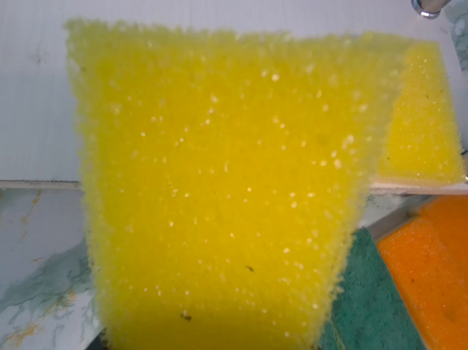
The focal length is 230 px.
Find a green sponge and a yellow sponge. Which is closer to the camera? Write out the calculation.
Green sponge: pixel (372, 344), depth ≈ 20.0 cm
Yellow sponge: pixel (421, 159), depth ≈ 16.9 cm
Comparison: 16.9 < 20.0
Closer to the camera: yellow sponge
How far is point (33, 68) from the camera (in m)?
0.17
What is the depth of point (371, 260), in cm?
21.6
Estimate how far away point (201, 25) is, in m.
0.20
